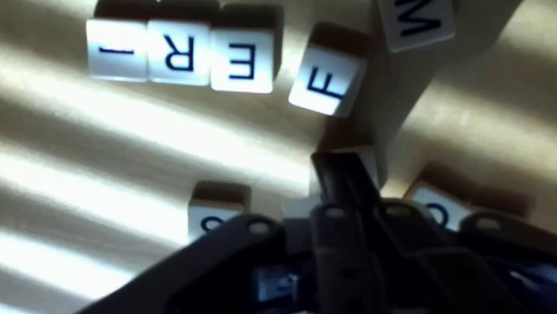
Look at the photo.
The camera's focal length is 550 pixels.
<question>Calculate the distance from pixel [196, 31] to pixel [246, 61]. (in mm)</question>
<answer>~17 millimeters</answer>
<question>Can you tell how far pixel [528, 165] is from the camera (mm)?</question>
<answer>~174 millimeters</answer>
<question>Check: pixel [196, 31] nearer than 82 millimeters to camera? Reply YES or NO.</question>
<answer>NO</answer>
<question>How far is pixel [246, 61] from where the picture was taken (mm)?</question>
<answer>~158 millimeters</answer>
